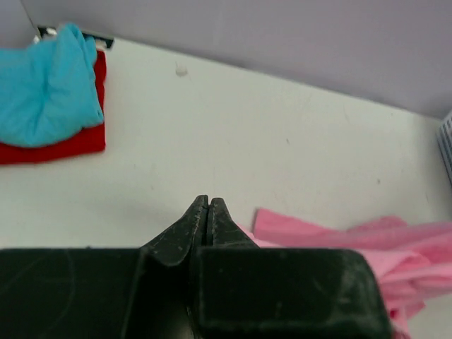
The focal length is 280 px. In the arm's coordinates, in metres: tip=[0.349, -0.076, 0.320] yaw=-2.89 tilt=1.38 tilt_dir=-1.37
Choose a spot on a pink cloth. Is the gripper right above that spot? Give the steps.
Pink cloth: pixel (408, 258)
Where the gripper would land: (169, 277)
Gap right in the picture ≈ 0.373 m
Gap up in the picture ≈ 0.032 m
Picture right, in the arm's axes = (cos(yaw), sin(yaw)) = (cos(-2.89), sin(-2.89)) = (-0.969, -0.249)
Picture up, in the arm's axes = (-sin(yaw), cos(yaw)) = (0.249, -0.969)
Move = gap right × picture right + gap up × picture up = 0.373 × (-0.969, -0.249) + 0.032 × (0.249, -0.969) = (-0.353, -0.124) m
Target = tip + move = (0.349, -0.076) + (-0.353, -0.124) = (-0.004, -0.200) m
Distance to move = √((-0.353)² + (-0.124)²) = 0.374 m
Lined up (within 0.02 m)? 0.374 ≥ 0.02, so no
